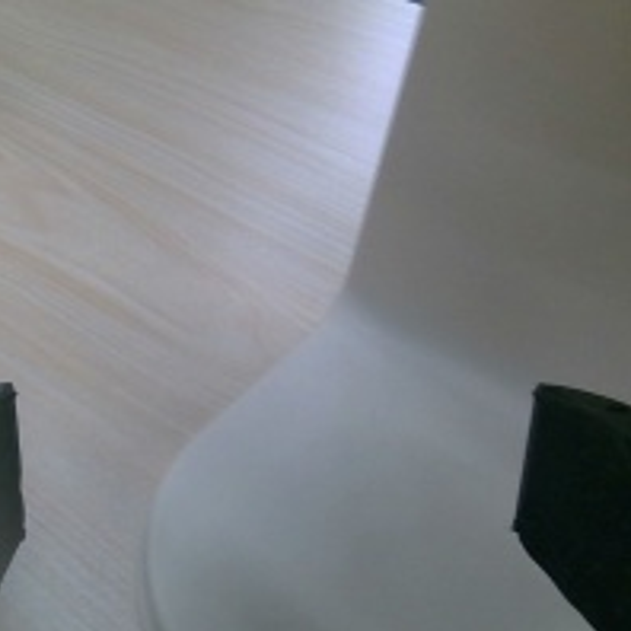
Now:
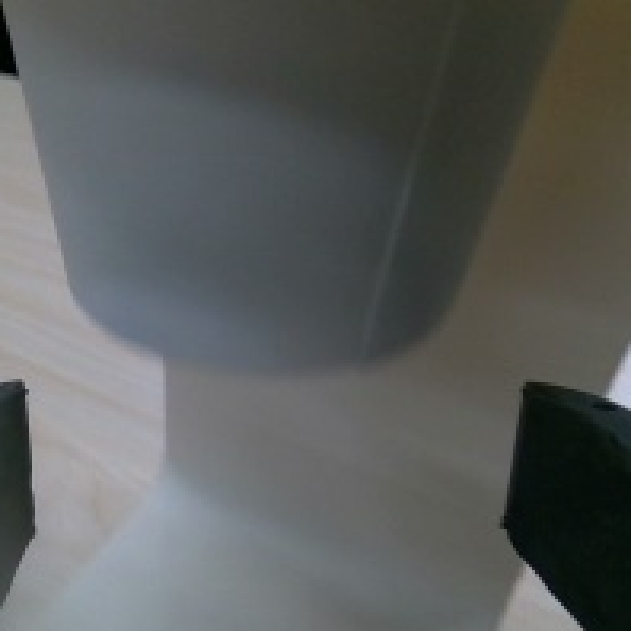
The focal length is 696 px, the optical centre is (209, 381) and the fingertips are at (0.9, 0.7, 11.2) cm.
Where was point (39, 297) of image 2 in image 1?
[188, 133]
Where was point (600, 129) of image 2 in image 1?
out of view
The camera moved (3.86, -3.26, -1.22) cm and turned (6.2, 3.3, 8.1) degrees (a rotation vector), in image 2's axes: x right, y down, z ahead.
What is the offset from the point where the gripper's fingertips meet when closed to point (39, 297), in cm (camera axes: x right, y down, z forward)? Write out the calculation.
Match in image 1: (188, 133)
Lens distortion: small
Corrected for the turn = (188, 133) rotated by (-6.2, -3.3, -8.1) degrees = (121, 222)
Shift in x = 121 - 39 = 82 px
Pixels from centre = 121 - 209 = -88 px
Depth = (focal length * move right - pixels from centre * move ahead) / shift = (696 * 3.86 - (-88) * (-1.22)) / 82 = (2686.56 - 107.36) / 82 = 2579.2 / 82 = 31.5 cm
Right of the camera = (x - centre x) * depth / focal length = (39 - 209) * 31.5 / 696 = -7.7 cm
Down from the camera = (y - centre y) * depth / focal length = (297 - 381) * 31.5 / 696 = -3.8 cm
Offset = (right, down, depth) - fingertips = (-7.7, -3.8, 31.5) - (0.9, 0.7, 11.2) = (-8.6, -4.5, 20.3) cm
If I closed now, would that point be between the fingertips? no
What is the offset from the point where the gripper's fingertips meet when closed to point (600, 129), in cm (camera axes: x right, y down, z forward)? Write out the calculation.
Match in image 1: out of view, so can't triangulate
Depth by eye: about 12.0 cm
Right of the camera = (x - centre x) * depth / focal length = (600 - 209) * 12.0 / 696 = 6.7 cm
Down from the camera = (y - centre y) * depth / focal length = (129 - 381) * 12.0 / 696 = -4.3 cm
Offset = (right, down, depth) - fingertips = (6.7, -4.3, 12.0) - (0.9, 0.7, 11.2) = (5.8, -5.0, 0.8) cm
If I closed now, would that point be between the fingertips? no
